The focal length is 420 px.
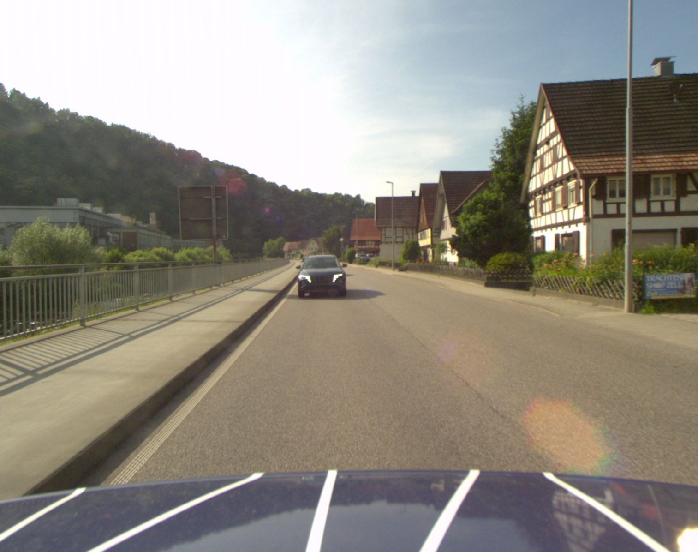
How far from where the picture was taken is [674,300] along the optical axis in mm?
9335

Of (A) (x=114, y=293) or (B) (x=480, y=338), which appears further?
(A) (x=114, y=293)

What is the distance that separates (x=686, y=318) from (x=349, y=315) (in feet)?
25.3

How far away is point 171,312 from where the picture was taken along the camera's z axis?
1120cm

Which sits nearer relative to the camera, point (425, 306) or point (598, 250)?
point (425, 306)

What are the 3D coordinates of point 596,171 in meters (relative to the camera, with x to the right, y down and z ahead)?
(10.48, -4.44, 18.09)

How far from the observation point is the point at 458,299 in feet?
50.2

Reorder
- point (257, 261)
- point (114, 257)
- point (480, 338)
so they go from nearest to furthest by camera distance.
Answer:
point (480, 338)
point (257, 261)
point (114, 257)

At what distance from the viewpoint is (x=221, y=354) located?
6.98 metres

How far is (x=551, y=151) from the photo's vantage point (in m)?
22.6

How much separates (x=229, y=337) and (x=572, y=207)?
60.1 feet

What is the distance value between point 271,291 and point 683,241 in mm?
17494

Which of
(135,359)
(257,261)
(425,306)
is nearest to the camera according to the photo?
(135,359)

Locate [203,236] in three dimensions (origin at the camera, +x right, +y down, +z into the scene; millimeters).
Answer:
(-6881, -1873, 19412)

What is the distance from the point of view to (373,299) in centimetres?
1618

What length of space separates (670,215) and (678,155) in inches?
105

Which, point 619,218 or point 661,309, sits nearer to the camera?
point 661,309

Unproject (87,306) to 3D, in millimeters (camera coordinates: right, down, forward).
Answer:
(-5232, 605, 8206)

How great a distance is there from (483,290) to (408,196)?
1978 inches

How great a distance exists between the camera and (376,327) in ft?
32.8

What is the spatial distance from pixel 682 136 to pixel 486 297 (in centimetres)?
1263

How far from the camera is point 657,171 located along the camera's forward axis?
17.7m

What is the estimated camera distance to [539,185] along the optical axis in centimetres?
2468
